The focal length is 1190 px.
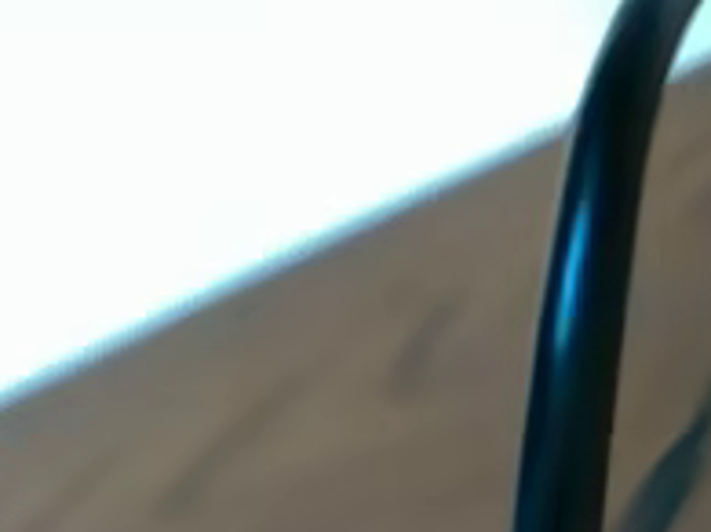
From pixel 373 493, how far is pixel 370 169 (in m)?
0.159

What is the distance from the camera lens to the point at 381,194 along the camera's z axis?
2.013ft

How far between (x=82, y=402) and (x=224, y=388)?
0.093 metres

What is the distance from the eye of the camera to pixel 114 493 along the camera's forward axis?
634 mm

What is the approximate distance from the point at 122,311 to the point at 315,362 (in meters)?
0.117

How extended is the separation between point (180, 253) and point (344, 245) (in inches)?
3.29

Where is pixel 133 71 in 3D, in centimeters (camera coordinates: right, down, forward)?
(-8.9, -7.9, 50.8)

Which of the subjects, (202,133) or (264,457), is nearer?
(202,133)

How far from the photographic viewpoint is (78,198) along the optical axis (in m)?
0.567

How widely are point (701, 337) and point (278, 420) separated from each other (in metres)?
0.217

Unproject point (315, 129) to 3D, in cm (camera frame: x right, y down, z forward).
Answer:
(-1.7, -6.2, 56.1)

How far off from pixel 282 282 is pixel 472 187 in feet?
0.373

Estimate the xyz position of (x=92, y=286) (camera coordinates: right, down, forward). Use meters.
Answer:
(-0.133, 0.012, 0.628)

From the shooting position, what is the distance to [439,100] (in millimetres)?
560

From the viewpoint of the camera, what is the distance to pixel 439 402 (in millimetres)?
564

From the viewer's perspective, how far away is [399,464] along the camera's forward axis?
561mm

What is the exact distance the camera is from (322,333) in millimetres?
613

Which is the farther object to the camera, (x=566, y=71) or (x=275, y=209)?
(x=275, y=209)

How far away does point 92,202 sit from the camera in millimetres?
572

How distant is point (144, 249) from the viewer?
61.3 cm
